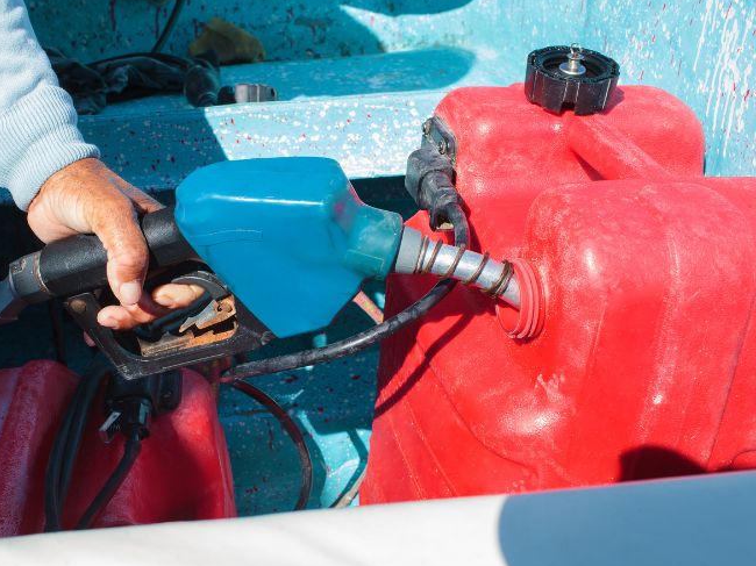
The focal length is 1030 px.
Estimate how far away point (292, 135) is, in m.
0.994
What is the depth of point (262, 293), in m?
0.648
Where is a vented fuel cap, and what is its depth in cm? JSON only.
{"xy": [570, 79], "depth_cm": 74.6}
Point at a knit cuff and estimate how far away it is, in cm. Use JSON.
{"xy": [31, 142], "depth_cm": 75.2}
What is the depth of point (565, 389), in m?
0.629
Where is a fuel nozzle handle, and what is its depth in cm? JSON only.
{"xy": [69, 271], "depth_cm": 67.8}
